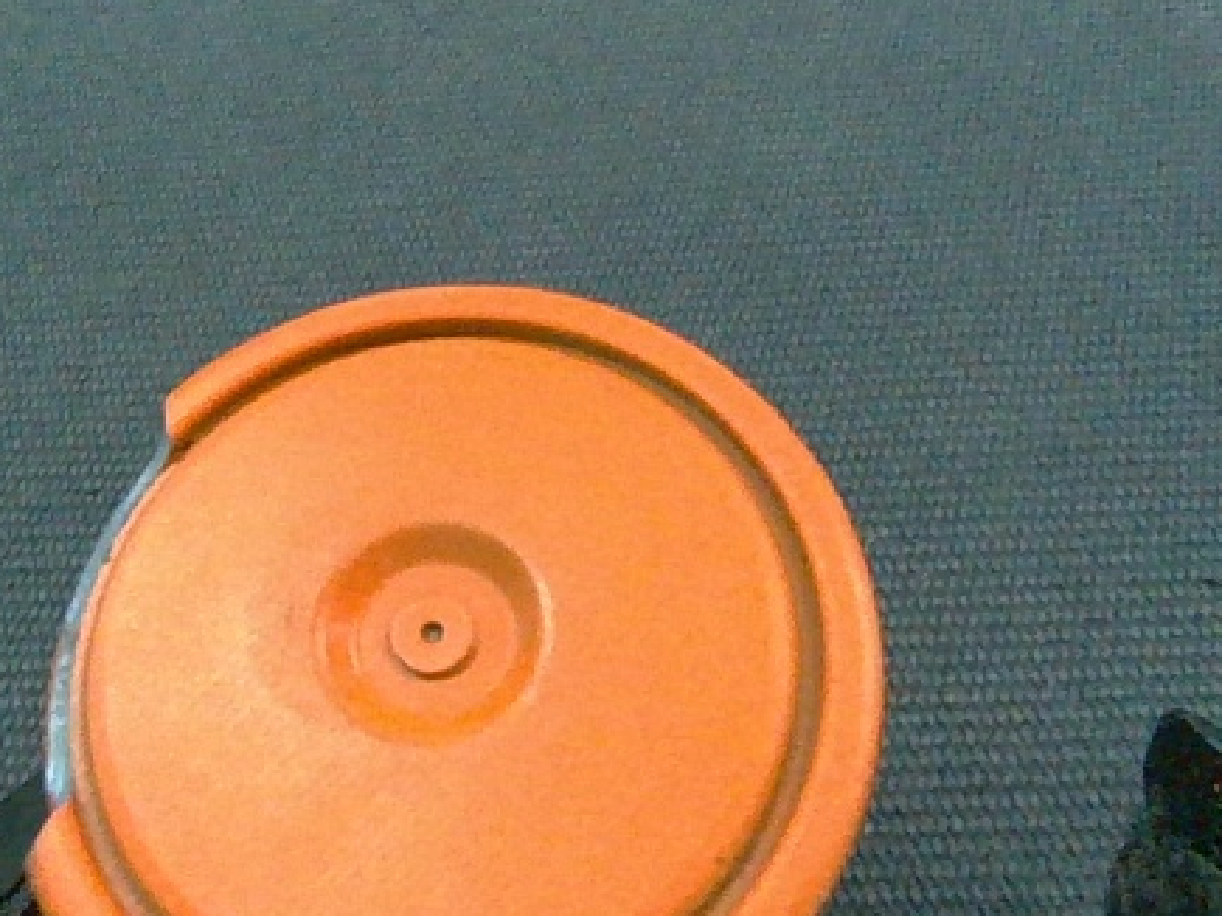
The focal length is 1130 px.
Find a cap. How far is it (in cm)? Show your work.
Position in the image: (453, 689)
Endpoints: (54, 686), (879, 710)
Span in pixels = √((879 − 54)² + (710 − 686)²) = 825 px
Physical span ≈ 5.3 cm
Depth = focal length × physical span / span in pixels = 1130 × 5.3 / 825 = 7.3 cm
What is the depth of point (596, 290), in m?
0.176
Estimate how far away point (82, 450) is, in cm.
16.4
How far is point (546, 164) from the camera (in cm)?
19.3
